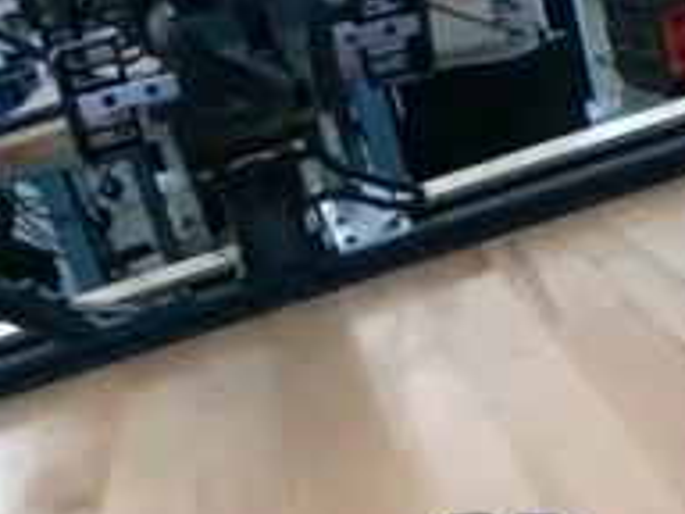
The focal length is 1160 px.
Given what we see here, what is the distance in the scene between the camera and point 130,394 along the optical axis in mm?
678

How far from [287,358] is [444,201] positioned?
195mm

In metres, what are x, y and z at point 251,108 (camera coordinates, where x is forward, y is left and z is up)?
(0.537, 0.041, 0.066)

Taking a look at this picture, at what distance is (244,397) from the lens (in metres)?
0.617

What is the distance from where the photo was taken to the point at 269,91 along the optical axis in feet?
1.719

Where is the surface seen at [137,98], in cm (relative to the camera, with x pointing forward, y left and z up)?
(55.3, 9.5, 7.3)

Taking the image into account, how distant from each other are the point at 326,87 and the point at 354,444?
0.166 metres

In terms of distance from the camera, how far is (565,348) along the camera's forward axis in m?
0.550

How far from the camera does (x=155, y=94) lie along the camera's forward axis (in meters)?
0.555

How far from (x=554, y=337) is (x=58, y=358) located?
0.338 metres

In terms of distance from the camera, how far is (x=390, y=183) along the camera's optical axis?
0.757 m

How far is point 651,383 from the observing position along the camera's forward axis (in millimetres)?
492

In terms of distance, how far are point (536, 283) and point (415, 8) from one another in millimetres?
163

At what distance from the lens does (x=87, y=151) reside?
0.557m

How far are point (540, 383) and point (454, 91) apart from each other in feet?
7.413

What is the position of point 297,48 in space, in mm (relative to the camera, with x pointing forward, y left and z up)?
(528, 19, 92)

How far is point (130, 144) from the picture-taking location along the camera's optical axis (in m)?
0.562

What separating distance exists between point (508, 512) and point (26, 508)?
263 millimetres
